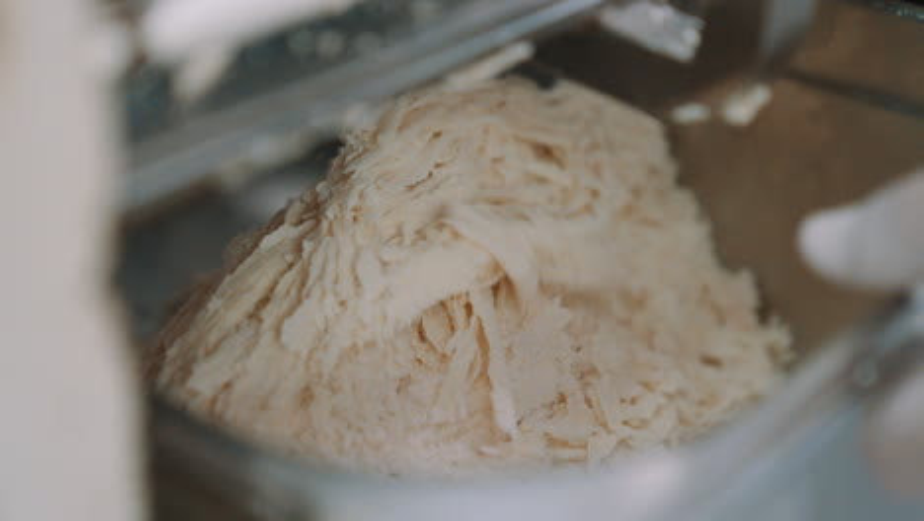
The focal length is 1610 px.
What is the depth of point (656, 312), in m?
0.657
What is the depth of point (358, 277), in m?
0.579
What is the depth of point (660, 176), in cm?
68.3
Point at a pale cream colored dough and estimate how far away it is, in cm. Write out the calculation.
Position in the image: (478, 298)
Edge pixels: (164, 334), (745, 275)
Span in the image = √((745 - 164)² + (334 - 275)²) = 584 px
Actual span ≈ 22.0 cm
Depth = focal length · actual span / span in the image = 1610 · 22.0 / 584 = 60.7 cm
